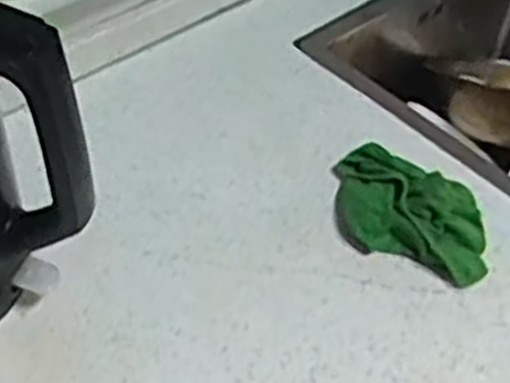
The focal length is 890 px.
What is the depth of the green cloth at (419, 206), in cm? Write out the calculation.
Edges: (332, 172), (486, 246)
True size ~ 13.2 cm
Size in the image = sqrt((486 - 332)**2 + (246 - 172)**2) = 171 px
Depth = focal length * true size / size in the image = 890 * 13.2 / 171 = 68.7 cm
